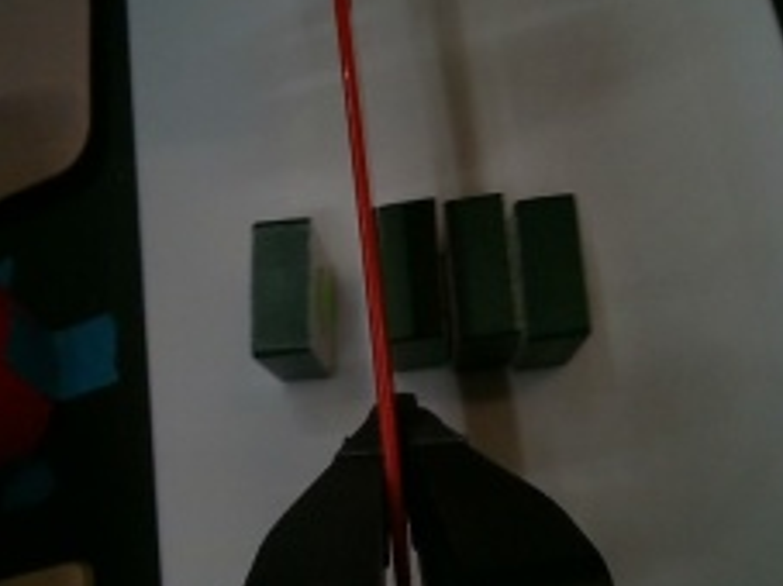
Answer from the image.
Q1. please estimate depth for the sushi roll
I need it in cm. Return JSON.
A1. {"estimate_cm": 16.7}

Q2. need width of the sushi roll
I need it in cm. Return JSON.
A2. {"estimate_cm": 1.9}

